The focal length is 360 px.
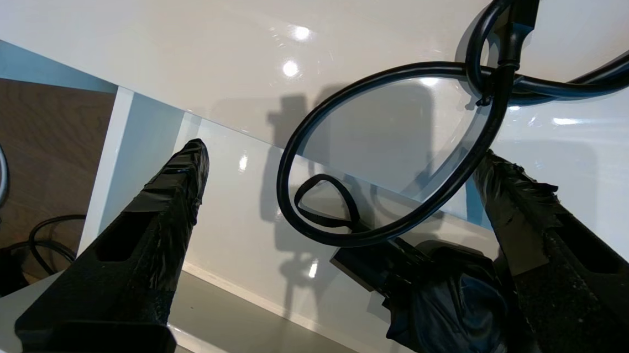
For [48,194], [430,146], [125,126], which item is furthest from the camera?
[48,194]

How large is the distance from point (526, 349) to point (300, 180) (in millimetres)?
174

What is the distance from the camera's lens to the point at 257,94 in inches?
5.71

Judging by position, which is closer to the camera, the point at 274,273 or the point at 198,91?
the point at 198,91

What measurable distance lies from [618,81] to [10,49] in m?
0.254

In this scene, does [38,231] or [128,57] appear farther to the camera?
[38,231]

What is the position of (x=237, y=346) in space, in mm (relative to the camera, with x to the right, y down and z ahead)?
(-53, 117, 245)

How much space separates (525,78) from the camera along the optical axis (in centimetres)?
11.8

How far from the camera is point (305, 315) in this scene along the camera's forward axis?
29.0 centimetres

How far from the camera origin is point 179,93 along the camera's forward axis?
5.84 inches

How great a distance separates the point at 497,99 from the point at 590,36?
0.149 feet

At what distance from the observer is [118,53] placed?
0.151 metres

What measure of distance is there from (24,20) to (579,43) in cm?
22.4

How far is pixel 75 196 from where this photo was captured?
0.677 metres

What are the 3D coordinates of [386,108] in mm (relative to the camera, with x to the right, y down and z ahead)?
(27, -26, 138)

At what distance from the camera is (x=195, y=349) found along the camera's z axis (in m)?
0.236

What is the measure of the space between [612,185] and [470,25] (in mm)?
78

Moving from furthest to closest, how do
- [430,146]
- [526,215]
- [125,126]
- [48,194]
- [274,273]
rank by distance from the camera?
[48,194] → [274,273] → [125,126] → [430,146] → [526,215]

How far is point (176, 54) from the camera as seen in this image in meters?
0.148

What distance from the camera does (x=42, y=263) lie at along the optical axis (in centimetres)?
70.6

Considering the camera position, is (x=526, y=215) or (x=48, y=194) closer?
(x=526, y=215)

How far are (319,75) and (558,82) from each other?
0.082 meters

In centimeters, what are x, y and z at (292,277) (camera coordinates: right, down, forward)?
(-1.8, 8.2, 28.8)
